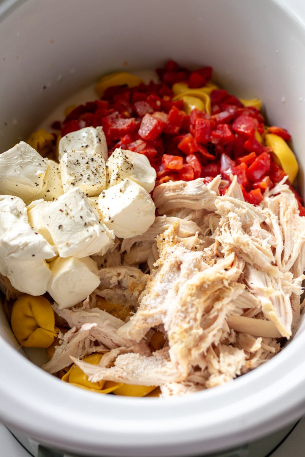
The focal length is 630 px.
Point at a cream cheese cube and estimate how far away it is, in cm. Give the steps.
Position in the image: (77, 226)
Edges: (55, 201), (103, 253)
Size in the image = sqrt((103 - 55)^2 + (253 - 201)^2) = 71 px
Physical size: about 3.6 cm
Depth = focal length * physical size / size in the image = 630 * 3.6 / 71 = 31.9 cm
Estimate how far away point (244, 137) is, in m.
0.40
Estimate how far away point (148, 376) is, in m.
0.30
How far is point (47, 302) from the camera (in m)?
0.33
